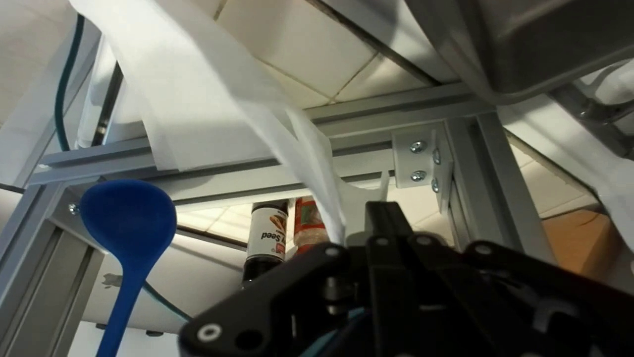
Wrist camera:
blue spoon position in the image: (128, 218)
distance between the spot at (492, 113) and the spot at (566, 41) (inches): 2.8
